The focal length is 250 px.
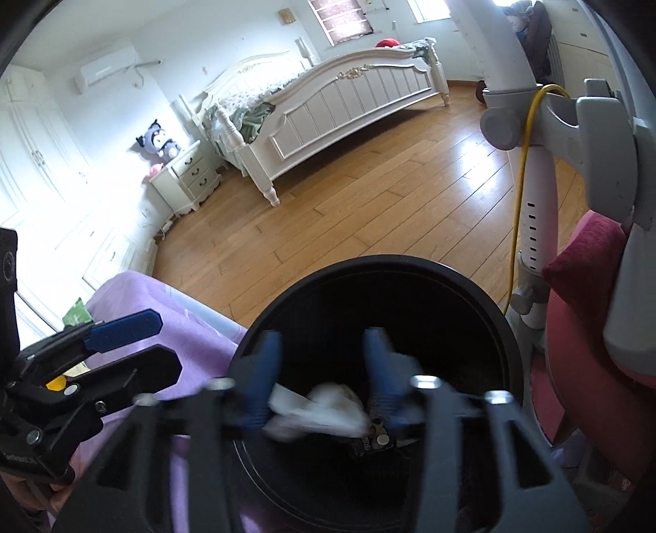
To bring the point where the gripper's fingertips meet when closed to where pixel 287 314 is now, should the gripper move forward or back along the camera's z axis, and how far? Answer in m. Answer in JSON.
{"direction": "forward", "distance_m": 0.154}

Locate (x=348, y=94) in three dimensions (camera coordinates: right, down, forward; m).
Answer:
(0.182, -1.227, 1.391)

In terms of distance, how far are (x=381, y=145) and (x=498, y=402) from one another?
181.6 cm

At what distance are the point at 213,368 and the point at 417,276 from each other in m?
0.239

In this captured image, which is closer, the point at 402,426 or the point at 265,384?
the point at 402,426

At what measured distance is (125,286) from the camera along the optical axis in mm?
271

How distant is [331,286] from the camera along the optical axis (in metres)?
0.285

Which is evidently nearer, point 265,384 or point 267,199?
point 265,384

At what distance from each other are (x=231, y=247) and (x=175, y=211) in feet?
5.436

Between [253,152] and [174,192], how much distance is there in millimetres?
1530

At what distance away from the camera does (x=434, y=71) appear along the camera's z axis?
1.505m

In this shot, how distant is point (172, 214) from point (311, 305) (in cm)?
289.8

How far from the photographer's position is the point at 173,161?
2.084 meters

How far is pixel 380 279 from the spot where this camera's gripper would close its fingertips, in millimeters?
161

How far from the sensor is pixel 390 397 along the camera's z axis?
0.076 meters

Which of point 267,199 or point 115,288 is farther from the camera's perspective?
point 267,199

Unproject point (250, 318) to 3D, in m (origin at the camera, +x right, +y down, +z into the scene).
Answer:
(-0.283, 0.174, 0.962)

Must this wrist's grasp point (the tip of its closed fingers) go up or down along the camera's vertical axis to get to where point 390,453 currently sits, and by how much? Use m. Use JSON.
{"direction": "down", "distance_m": 0.233}

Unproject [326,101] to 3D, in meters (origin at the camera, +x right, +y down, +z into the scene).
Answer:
(0.027, -1.120, 1.361)

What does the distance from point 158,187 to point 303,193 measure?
1910mm

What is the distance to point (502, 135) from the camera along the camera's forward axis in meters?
0.183

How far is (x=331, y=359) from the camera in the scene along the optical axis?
345mm

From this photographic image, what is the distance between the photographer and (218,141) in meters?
2.058

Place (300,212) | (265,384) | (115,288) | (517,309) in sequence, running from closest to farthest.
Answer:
1. (265,384)
2. (115,288)
3. (517,309)
4. (300,212)

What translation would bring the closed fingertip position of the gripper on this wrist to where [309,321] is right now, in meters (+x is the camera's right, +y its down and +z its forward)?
(-0.016, 0.020, 0.173)

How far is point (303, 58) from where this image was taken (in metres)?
2.661

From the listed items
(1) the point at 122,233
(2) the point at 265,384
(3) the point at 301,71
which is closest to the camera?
(2) the point at 265,384
